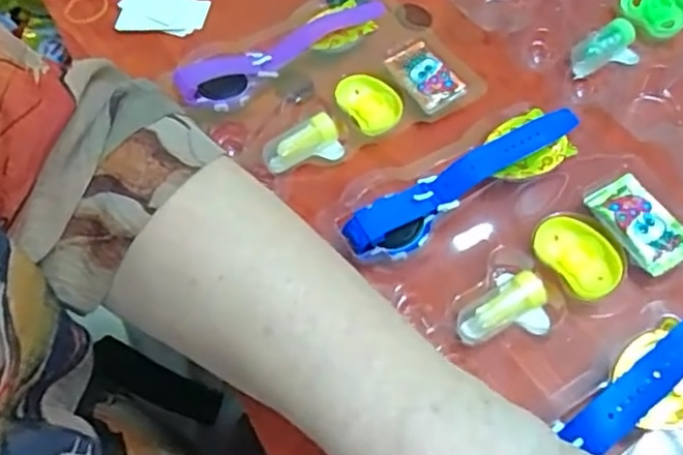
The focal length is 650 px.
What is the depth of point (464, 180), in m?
0.35
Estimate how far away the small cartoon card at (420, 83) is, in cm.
41.3
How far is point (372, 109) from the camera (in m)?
0.40
